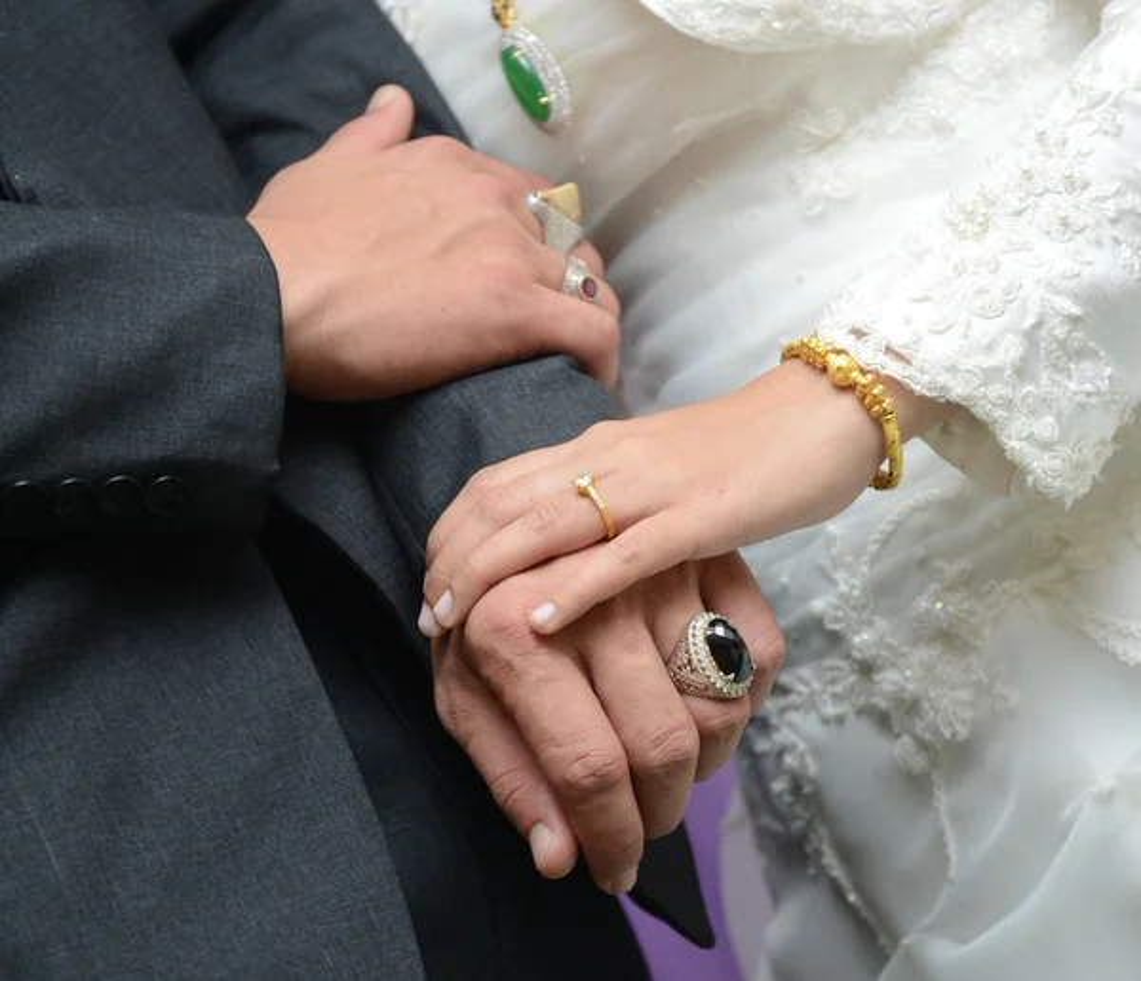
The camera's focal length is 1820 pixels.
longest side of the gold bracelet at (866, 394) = 6.0 centimetres
